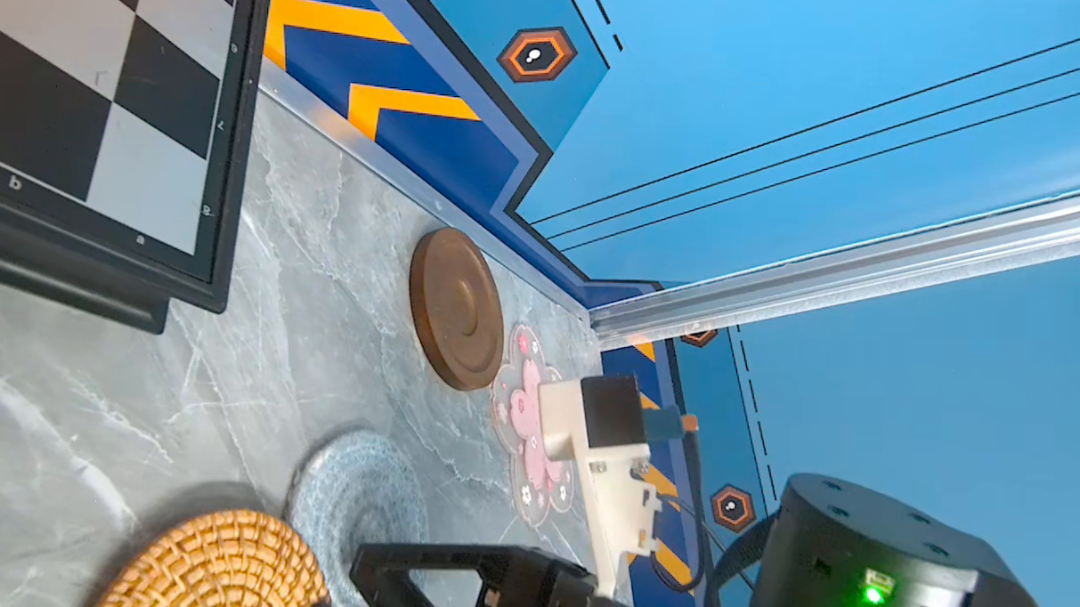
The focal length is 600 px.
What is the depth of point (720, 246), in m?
0.625
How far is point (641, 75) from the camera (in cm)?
38.4
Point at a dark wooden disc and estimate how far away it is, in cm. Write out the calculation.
Position in the image: (456, 310)
Opposite edges: (440, 229), (472, 390)
Size in pixels = √((472 - 440)² + (390 - 229)²) = 164 px
Physical size ≈ 10.5 cm
Depth = focal length · physical size / size in pixels = 600 · 10.5 / 164 = 38.4 cm
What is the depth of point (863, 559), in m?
0.182
